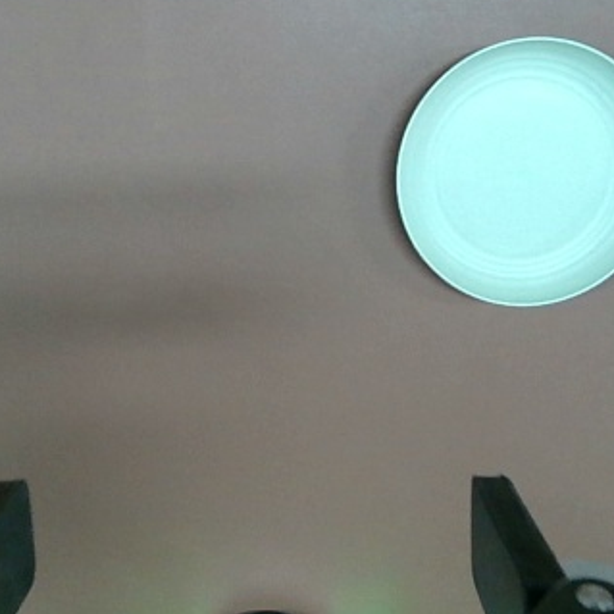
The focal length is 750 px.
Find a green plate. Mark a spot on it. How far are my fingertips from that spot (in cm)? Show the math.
Where the fingertips would meet: at (252, 491), depth: about 16.4 cm
Green plate: at (530, 178), depth: about 63.1 cm
Ahead = object depth - fingertip depth = 63.1 - 16.4 = 46.7 cm
Right of the fingertips: about 20.5 cm
Down from the fingertips: about -9.6 cm
Total distance = sqrt(ahead^2 + right^2 + down^2) = sqrt(46.7^2 + 20.5^2 + (-9.6)^2) = 51.9 cm
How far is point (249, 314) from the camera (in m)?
0.662
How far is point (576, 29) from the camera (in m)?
0.609
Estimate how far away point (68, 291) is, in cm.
65.7
